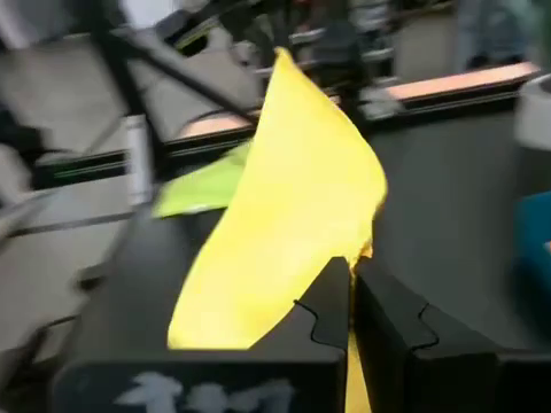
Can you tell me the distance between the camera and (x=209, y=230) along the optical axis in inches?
20.48

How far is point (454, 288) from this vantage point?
35.7 cm

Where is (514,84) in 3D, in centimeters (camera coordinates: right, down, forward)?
(43.8, -22.4, 63.6)

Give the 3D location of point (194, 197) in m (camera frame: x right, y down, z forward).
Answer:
(-0.122, -0.013, 0.580)

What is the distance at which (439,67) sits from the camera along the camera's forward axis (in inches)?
106.99

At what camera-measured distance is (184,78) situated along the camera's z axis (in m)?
0.626

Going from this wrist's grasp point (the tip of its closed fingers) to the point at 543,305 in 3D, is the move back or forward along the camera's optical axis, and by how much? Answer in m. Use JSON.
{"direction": "forward", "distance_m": 0.211}

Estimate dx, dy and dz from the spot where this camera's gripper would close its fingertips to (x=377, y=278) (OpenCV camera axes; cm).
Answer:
(0.3, -0.2, -2.2)

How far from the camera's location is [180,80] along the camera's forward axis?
626 millimetres

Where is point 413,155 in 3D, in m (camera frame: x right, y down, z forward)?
(0.214, -0.079, 0.554)

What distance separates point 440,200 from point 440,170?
67 mm

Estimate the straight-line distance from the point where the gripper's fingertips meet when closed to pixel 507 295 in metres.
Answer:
0.312

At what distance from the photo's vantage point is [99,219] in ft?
7.389

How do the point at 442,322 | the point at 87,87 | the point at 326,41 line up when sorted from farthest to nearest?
the point at 87,87, the point at 326,41, the point at 442,322

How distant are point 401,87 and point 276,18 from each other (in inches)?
19.09

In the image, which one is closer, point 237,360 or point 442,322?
point 237,360

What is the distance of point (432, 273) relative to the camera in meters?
0.377

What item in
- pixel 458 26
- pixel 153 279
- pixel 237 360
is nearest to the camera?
pixel 237 360

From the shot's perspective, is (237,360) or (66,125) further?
(66,125)

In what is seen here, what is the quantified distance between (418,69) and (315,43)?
8.399 ft

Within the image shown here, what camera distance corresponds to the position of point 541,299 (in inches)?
12.68

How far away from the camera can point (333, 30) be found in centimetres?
54.7

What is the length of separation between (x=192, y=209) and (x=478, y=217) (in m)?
0.391

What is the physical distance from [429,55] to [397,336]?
11.104ft

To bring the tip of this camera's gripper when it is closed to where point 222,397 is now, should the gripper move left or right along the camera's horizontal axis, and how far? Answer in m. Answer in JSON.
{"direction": "left", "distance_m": 0.026}

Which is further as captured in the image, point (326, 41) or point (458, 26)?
point (458, 26)

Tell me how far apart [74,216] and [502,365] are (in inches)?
102.90
